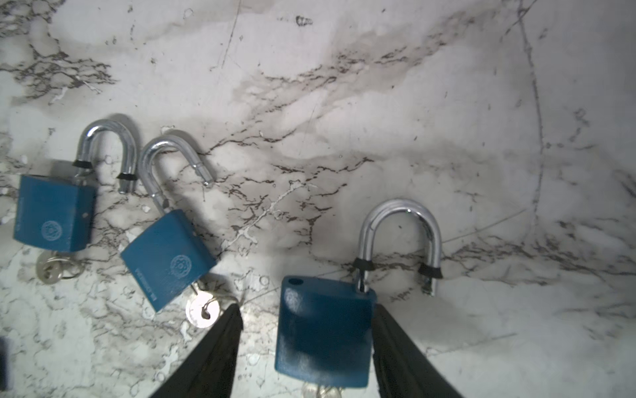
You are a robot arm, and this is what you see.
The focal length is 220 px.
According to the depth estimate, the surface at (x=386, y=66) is 10.8 cm from the camera.
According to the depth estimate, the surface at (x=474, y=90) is 10.3 cm from the camera.
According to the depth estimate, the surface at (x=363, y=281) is 10.5 cm from the camera.
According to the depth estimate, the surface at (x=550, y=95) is 10.0 cm from the camera.
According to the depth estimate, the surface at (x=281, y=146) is 11.5 cm from the camera.
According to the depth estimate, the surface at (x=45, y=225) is 11.8 cm from the camera.
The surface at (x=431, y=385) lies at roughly 5.7 cm from the camera.
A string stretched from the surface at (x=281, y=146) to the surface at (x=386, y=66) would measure 6.3 cm.
